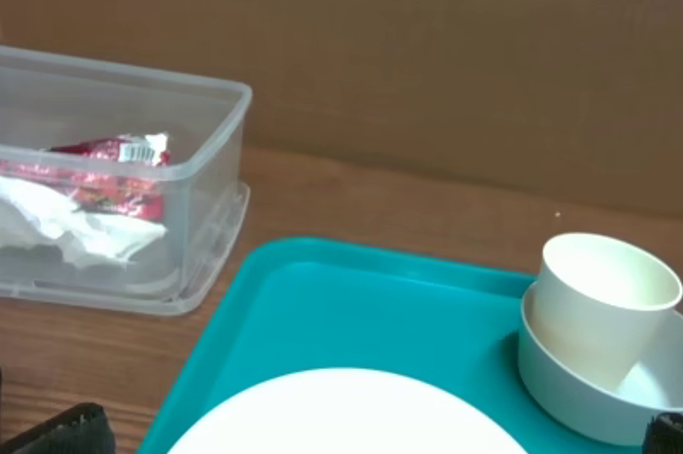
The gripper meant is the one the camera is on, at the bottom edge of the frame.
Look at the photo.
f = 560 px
Should the hand be moved left or right to match up with the tray seen at (332, 304)? -> Pretty sure it's left.
The red snack wrapper: how far in front of the fingers, along the direction the hand points? -> Something like 8.9 inches.
In the approach direction, what's the distance between the fingertips and the tray seen at (332, 304)? -> Still 10.2 inches.
What lateral offset do the fingertips have to make up to be aligned with the red snack wrapper? -> It comes to 6.3 inches to the left.
